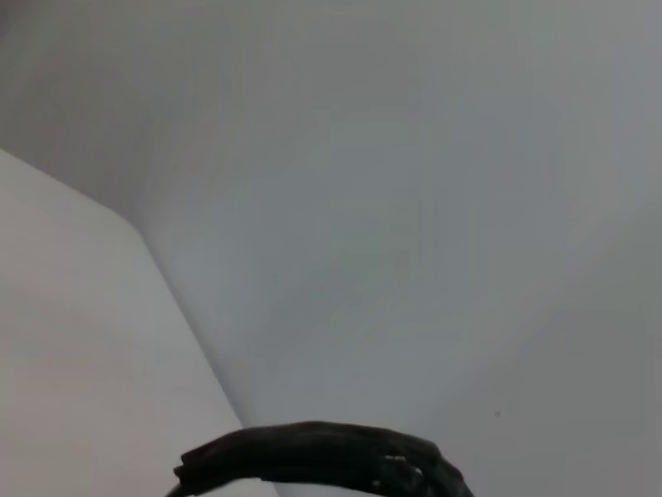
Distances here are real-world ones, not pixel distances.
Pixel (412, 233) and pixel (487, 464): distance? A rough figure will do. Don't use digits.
eighteen centimetres
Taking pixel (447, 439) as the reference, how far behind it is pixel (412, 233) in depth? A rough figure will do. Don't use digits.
eight centimetres
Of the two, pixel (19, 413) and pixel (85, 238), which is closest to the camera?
pixel (19, 413)
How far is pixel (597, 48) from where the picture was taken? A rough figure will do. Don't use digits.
fifty-three centimetres
